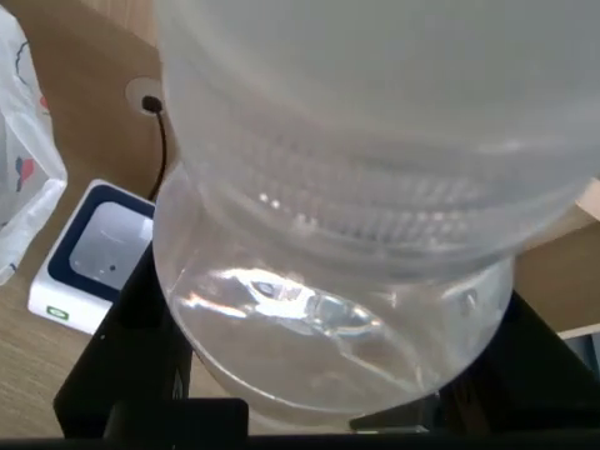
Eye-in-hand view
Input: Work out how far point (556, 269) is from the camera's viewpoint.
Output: ~55.6 centimeters.
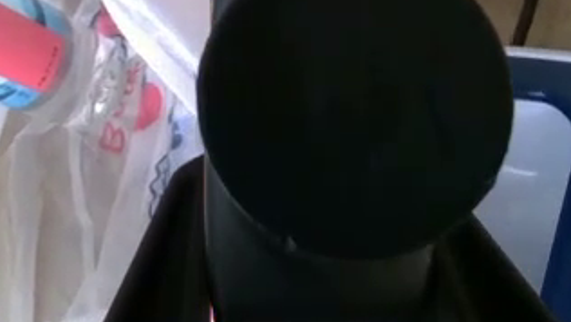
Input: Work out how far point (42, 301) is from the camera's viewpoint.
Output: ~32.1 centimeters.
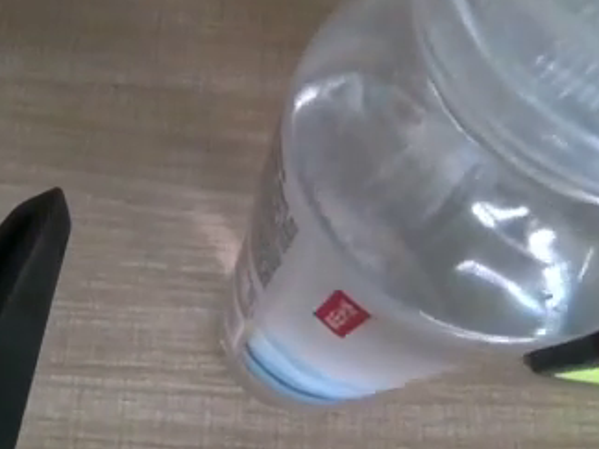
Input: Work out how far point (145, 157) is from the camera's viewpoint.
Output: ~24.5 centimeters.
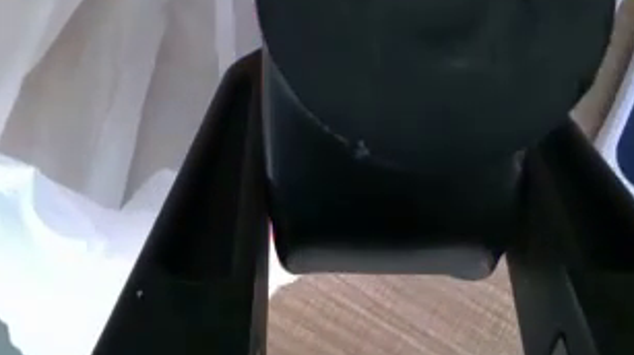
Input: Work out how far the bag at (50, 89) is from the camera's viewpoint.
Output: ~31.0 centimeters.
